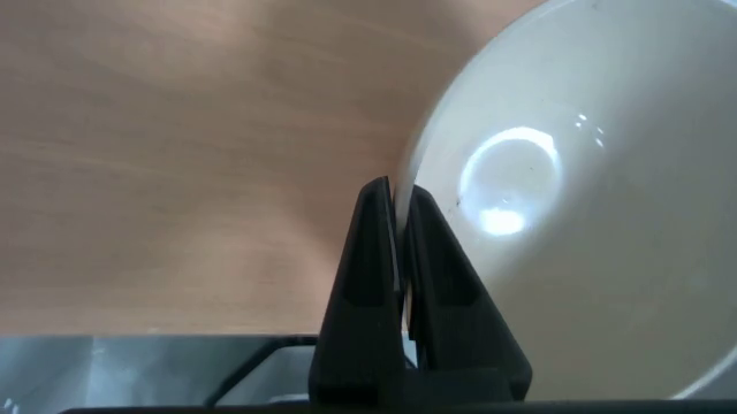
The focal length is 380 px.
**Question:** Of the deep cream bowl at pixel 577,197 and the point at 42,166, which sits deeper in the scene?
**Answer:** deep cream bowl at pixel 577,197

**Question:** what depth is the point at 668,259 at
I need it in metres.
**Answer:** 0.174

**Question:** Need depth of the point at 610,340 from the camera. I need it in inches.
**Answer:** 6.8

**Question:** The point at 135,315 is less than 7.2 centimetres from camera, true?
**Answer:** No.

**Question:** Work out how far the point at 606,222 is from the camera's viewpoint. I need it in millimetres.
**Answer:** 188

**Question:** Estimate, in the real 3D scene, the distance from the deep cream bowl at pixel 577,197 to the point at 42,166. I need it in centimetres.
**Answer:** 23.8

